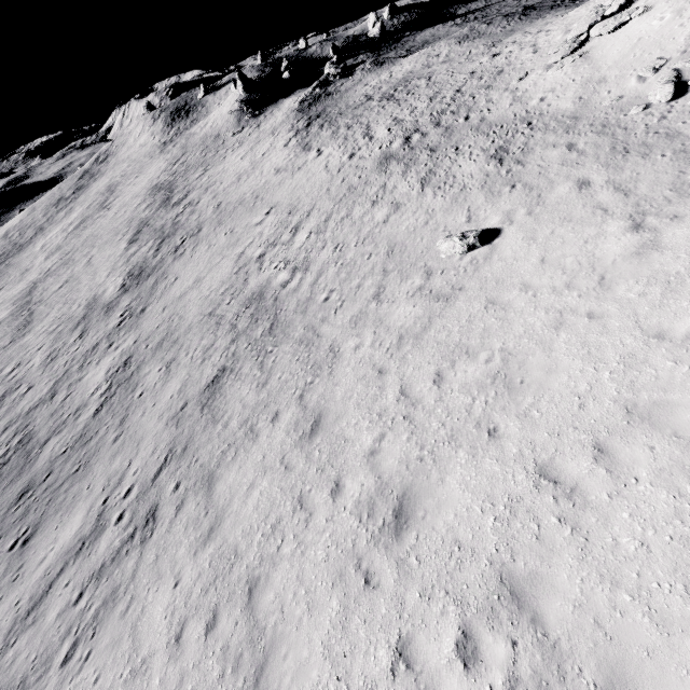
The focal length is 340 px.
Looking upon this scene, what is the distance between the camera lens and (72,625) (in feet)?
32.4

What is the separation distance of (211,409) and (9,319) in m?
33.0

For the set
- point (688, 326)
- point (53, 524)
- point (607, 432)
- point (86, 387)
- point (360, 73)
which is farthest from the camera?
point (360, 73)

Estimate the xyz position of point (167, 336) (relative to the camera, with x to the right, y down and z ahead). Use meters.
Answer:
(-10.39, -0.47, 20.20)

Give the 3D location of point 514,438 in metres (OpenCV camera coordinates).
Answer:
(3.78, 2.08, 7.68)

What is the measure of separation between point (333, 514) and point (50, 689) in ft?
28.2

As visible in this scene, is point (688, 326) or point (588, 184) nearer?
point (688, 326)

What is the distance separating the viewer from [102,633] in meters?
9.32

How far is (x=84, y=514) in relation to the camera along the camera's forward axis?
12.9 m

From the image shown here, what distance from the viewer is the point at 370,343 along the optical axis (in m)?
12.6

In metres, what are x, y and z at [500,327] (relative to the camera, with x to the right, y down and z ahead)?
(4.59, -0.52, 10.17)

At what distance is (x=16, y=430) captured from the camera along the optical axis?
1867 cm

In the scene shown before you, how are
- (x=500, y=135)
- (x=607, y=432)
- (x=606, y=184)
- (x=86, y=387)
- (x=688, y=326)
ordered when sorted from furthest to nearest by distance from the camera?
(x=86, y=387), (x=500, y=135), (x=606, y=184), (x=688, y=326), (x=607, y=432)

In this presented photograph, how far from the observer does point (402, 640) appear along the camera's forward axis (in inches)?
242

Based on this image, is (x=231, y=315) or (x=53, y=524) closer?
(x=53, y=524)

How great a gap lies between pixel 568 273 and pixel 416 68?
36.7 metres

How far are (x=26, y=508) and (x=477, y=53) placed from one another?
43506 millimetres

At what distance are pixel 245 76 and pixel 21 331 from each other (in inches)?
1929

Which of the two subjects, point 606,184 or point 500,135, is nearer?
point 606,184

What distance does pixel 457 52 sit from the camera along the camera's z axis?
3325 cm

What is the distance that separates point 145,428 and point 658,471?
17064mm

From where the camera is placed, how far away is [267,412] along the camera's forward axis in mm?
12820

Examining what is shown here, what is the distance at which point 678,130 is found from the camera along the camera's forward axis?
12.0m
